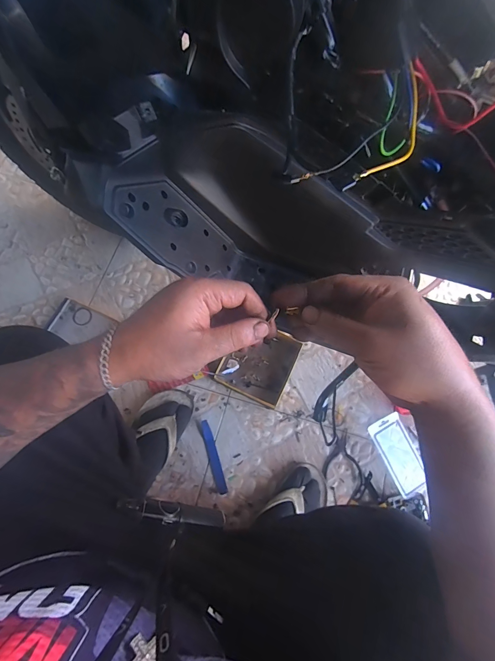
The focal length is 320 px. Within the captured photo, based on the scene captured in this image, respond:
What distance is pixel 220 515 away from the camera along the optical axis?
1.242ft

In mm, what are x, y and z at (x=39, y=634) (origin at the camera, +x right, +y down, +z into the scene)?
(-134, 196, 209)

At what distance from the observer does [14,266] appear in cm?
82.6

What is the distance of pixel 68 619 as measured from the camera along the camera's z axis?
230 mm

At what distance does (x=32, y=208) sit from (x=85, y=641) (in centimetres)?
97.9

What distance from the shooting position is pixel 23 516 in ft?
1.113

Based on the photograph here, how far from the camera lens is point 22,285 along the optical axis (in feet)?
2.677

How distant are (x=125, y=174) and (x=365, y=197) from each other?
284mm

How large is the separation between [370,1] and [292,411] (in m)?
0.704

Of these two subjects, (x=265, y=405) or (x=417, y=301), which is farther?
(x=265, y=405)

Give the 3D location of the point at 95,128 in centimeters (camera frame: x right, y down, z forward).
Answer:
(-15.6, -20.6, 33.0)

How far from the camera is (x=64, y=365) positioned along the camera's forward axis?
23.3cm

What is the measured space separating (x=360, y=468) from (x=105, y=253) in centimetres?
84.6

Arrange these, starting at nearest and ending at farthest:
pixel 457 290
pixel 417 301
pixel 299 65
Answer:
1. pixel 417 301
2. pixel 299 65
3. pixel 457 290

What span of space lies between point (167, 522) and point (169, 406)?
1.322ft

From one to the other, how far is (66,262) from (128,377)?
0.754 m

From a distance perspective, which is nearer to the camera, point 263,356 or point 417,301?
point 417,301

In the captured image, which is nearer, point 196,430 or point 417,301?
point 417,301

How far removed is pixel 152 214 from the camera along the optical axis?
0.411 metres

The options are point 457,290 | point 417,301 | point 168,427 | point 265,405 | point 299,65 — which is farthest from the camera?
point 457,290

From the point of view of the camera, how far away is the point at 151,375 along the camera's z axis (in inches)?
9.38

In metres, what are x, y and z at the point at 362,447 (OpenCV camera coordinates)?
(0.277, 0.281, 0.778)

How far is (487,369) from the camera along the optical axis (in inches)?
31.32
